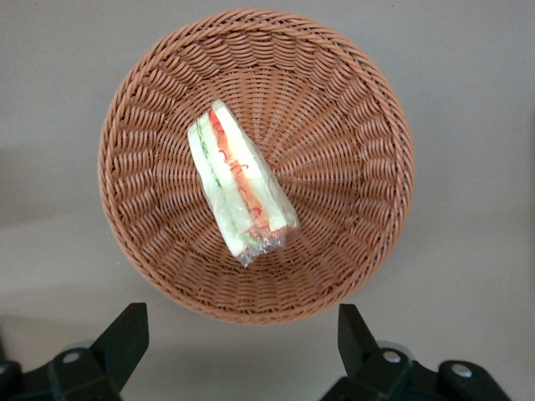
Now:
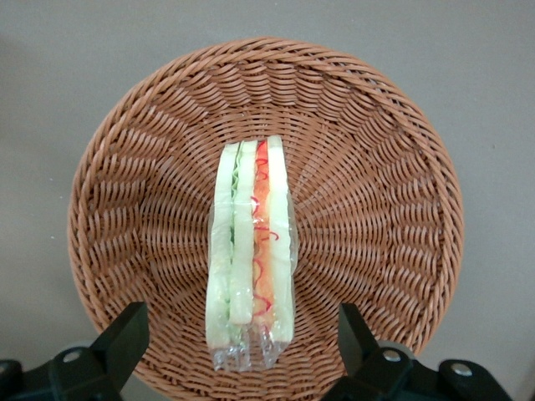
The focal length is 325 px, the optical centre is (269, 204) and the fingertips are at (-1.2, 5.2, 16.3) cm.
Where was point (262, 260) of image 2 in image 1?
[242, 185]
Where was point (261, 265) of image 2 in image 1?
[243, 189]
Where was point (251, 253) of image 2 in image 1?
[234, 186]
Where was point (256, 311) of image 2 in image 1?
[253, 219]
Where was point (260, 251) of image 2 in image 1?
[240, 181]
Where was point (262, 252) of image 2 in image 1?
[241, 180]
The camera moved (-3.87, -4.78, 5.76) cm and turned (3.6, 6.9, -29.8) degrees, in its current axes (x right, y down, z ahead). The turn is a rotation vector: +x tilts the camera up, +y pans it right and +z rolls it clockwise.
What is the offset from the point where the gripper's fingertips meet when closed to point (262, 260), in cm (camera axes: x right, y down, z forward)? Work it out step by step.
In image 1: (242, 185)
Lens distortion: small
With the camera's turn undone = (242, 185) rotated by (-3.6, -6.9, 29.8) degrees = (212, 183)
Shift in y = 183 - 260 = -77 px
Pixels from centre = 183 - 204 = -21 px
Depth = (focal length · move down - pixels from centre · move ahead) / shift = (325 · (-4.78) - (-21) · 5.76) / (-77) = (-1553.5 - (-120.96)) / (-77) = -1432.54 / (-77) = 18.6 cm
Right of the camera = (x - centre x) · depth / focal length = (262 - 269) · 18.6 / 325 = -0.4 cm
Down from the camera = (y - centre y) · depth / focal length = (260 - 204) · 18.6 / 325 = 3.2 cm
Offset = (right, down, depth) - fingertips = (-0.4, 3.2, 18.6) - (-1.2, 5.2, 16.3) = (0.8, -2.0, 2.3) cm
Between the fingers? no
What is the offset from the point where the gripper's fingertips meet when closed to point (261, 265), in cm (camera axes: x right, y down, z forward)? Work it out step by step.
In image 1: (243, 189)
Lens distortion: small
With the camera's turn undone = (243, 189) rotated by (-3.6, -6.9, 29.8) degrees = (211, 187)
Shift in y = 187 - 265 = -78 px
Pixels from centre = 187 - 204 = -17 px
Depth = (focal length · move down - pixels from centre · move ahead) / shift = (325 · (-4.78) - (-17) · 5.76) / (-78) = (-1553.5 - (-97.92)) / (-78) = -1455.58 / (-78) = 18.7 cm
Right of the camera = (x - centre x) · depth / focal length = (261 - 269) · 18.7 / 325 = -0.5 cm
Down from the camera = (y - centre y) · depth / focal length = (265 - 204) · 18.7 / 325 = 3.5 cm
Offset = (right, down, depth) - fingertips = (-0.5, 3.5, 18.7) - (-1.2, 5.2, 16.3) = (0.7, -1.7, 2.4) cm
Between the fingers? no
